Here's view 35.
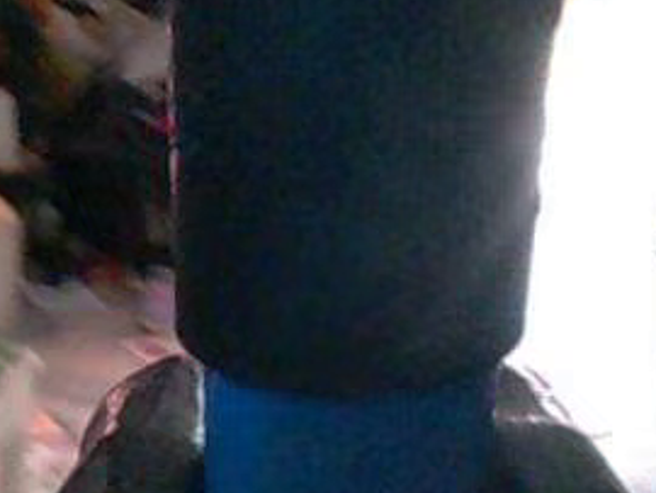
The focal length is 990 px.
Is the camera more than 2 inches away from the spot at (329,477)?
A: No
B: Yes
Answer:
B
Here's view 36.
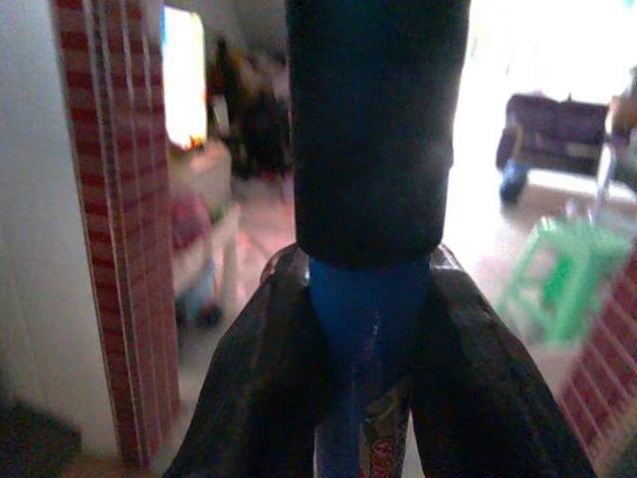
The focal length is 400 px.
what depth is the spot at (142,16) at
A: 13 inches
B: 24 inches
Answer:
B
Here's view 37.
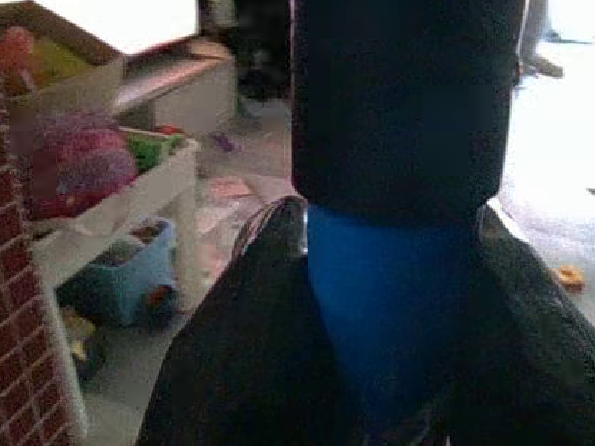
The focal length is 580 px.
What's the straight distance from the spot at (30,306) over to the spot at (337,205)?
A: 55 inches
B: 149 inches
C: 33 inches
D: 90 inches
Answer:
C
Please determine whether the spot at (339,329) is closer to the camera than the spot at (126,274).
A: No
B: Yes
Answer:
B
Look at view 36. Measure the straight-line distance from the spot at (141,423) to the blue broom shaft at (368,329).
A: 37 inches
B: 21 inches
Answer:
A
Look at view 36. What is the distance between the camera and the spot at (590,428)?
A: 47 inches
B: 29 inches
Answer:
B
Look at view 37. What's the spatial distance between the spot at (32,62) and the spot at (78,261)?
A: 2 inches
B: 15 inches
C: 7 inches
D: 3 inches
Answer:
B
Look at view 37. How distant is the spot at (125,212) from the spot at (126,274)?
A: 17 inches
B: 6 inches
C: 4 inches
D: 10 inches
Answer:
D
